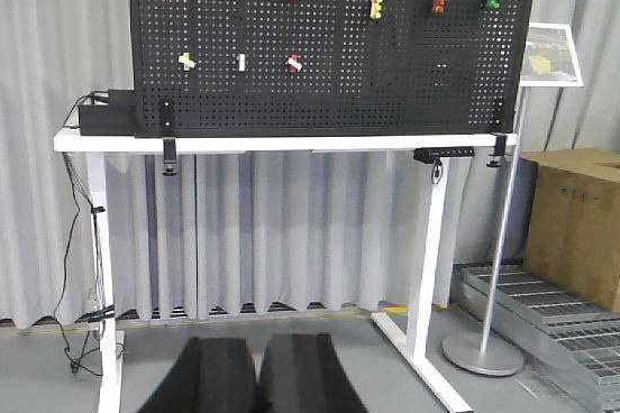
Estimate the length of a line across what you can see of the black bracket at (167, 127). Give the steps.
True size ≈ 17.6 cm
Endpoints: (165, 99), (171, 175)
Apparent size = sqrt((171 - 165)^2 + (175 - 99)^2) = 76 px
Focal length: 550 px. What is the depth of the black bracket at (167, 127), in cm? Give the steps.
Depth = focal length * true size / apparent size = 550 * 17.6 / 76 = 127.4 cm
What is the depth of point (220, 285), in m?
2.214
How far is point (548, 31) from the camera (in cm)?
169.9
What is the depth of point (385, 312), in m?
2.339
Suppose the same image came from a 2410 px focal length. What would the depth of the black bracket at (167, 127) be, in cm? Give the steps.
Depth = focal length * true size / apparent size = 2410 * 17.6 / 76 = 558.1 cm
